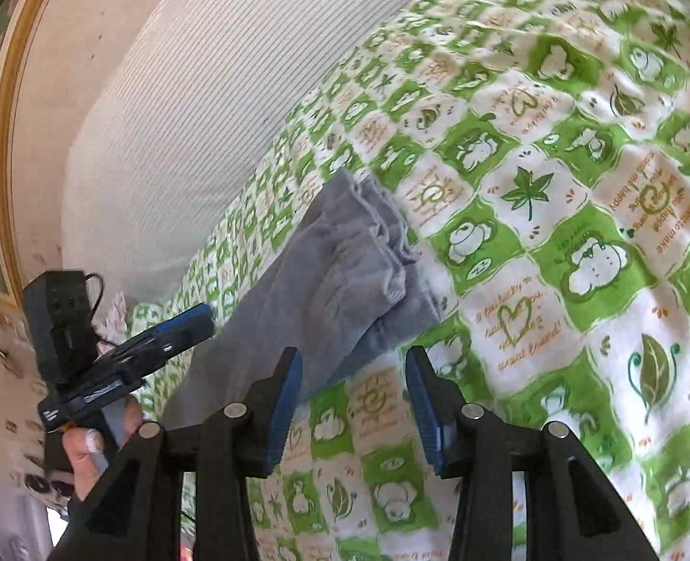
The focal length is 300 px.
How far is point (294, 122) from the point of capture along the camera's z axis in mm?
394

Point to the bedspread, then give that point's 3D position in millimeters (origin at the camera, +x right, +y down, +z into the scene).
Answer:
(549, 202), at (97, -37, 113)

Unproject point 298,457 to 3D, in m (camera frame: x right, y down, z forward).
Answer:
(-0.034, 0.126, 0.185)

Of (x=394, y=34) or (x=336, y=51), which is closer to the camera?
(x=394, y=34)

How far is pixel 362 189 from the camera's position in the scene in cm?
20.1

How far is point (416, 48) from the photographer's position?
22.2 cm

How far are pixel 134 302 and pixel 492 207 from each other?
0.819m

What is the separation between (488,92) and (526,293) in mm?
137

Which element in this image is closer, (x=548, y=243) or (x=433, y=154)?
(x=548, y=243)

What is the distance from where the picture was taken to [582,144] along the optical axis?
10.1 cm

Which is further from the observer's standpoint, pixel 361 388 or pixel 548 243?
pixel 361 388

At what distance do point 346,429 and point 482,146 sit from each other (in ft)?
0.615

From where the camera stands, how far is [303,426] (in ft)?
0.631

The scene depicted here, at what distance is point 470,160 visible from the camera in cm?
15.7

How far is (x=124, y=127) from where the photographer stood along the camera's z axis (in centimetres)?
39.1

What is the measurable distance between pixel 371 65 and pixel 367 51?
4.2 centimetres

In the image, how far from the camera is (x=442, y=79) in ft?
0.613

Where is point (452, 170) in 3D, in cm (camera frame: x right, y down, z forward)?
(6.6, -6.8, 16.6)

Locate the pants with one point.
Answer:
(337, 271)
